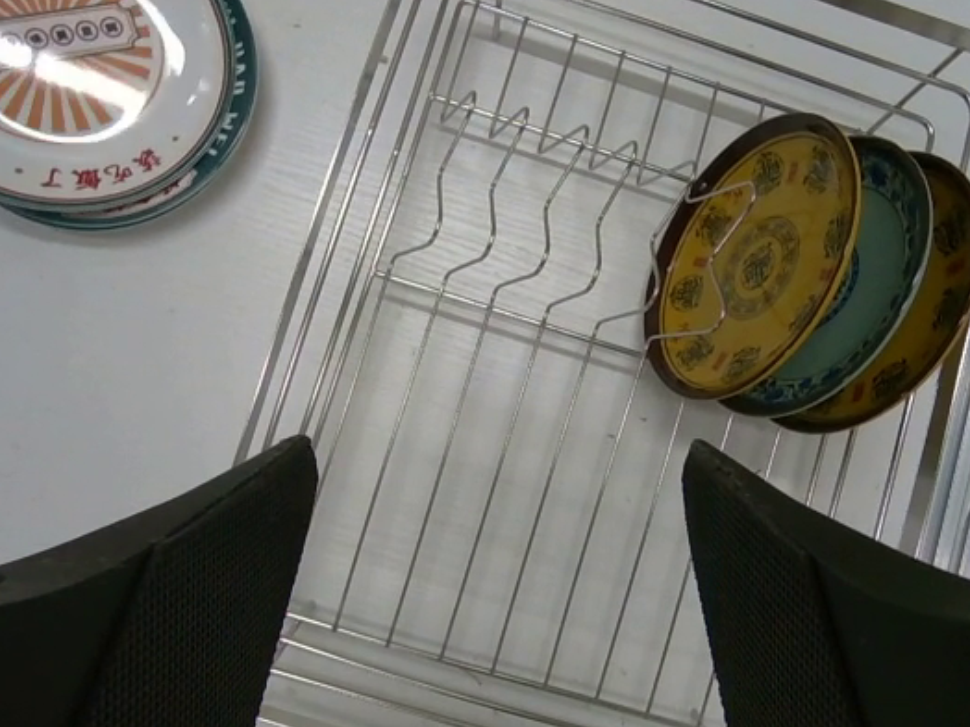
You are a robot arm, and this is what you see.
Question: is the teal plate seen at (x=887, y=267) left of the jaws
Answer: No.

Question: How far into the scene is the teal plate seen at (x=887, y=267), counting from the camera?
Answer: 33.1cm.

Question: How far must the end effector move forward until its tips are level with the white sunburst plate seen at (x=86, y=60)?
Answer: 31.6cm.

Question: Compared with the jaws, is the white sunburst plate seen at (x=86, y=60) on the left or the right?
Answer: Left.

Question: Tell me whether the yellow plate seen at (x=780, y=261) is left or right of the end effector.
Answer: Right.

Question: Question for the scene: gripper goes 40cm ahead in its facing direction — is the yellow plate seen at (x=780, y=261) still beyond it?
Answer: No.

